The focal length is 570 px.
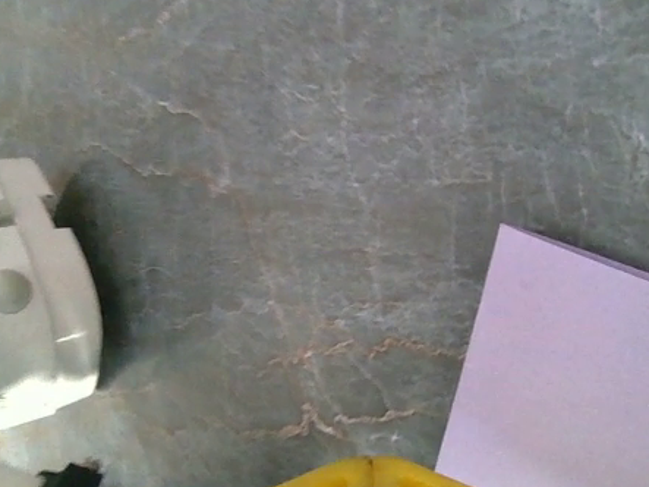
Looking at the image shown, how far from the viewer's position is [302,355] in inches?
5.69

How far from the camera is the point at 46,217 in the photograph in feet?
0.698

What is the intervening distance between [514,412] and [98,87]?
0.181 meters

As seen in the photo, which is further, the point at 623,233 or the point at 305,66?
the point at 305,66

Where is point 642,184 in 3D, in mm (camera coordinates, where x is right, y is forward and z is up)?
(46, 80, 9)

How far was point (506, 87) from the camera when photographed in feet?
0.311

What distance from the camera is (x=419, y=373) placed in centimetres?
11.6

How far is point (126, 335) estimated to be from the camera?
0.730 ft

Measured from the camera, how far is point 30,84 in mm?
263

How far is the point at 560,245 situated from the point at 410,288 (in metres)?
0.034

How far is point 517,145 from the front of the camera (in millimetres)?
94

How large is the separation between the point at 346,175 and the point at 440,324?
0.126 ft

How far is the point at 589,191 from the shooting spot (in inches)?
3.39

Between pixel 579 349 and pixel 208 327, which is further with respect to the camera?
pixel 208 327

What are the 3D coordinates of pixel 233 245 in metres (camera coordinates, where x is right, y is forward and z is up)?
(-0.025, 0.161, -0.001)

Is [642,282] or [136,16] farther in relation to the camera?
[136,16]

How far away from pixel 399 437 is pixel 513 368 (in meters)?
0.035
